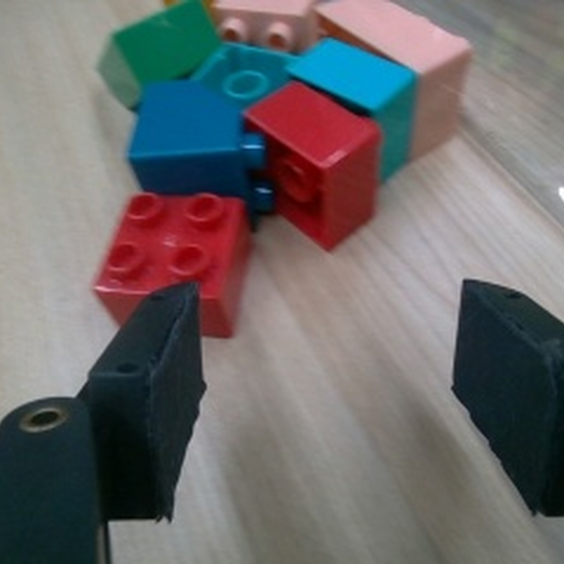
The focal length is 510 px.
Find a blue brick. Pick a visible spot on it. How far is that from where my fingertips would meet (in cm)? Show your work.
Where the fingertips would meet: at (326, 312), depth ≈ 11.2 cm
Blue brick: at (358, 76), depth ≈ 13.8 cm
Ahead = object depth - fingertip depth = 13.8 - 11.2 = 2.6 cm
Right of the fingertips ≈ 1.1 cm
Down from the fingertips ≈ -6.3 cm
Total distance = √(ahead² + right² + down²) = √(2.6² + 1.1² + (-6.3)²) = 6.9 cm
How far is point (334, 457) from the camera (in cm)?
11.3
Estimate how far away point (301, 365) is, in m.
0.13
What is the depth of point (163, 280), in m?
0.12
